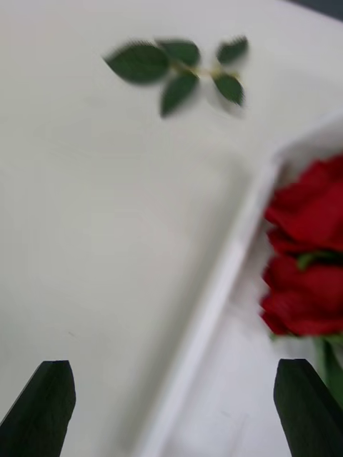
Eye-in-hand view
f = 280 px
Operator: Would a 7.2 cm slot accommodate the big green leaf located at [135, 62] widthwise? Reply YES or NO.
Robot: YES
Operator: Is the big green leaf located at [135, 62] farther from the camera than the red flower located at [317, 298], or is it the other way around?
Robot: The big green leaf.
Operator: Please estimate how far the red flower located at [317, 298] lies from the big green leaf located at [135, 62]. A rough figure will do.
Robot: Around 30 cm, point to point.
